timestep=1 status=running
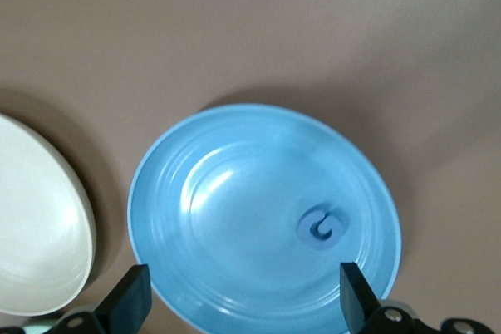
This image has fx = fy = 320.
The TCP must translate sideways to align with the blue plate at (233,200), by 1.5 centimetres left.
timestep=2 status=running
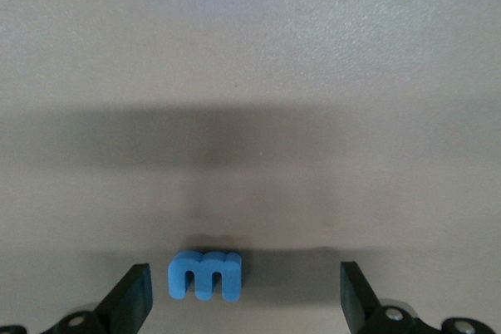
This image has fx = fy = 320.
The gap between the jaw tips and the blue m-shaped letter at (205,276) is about 2.1 centimetres.
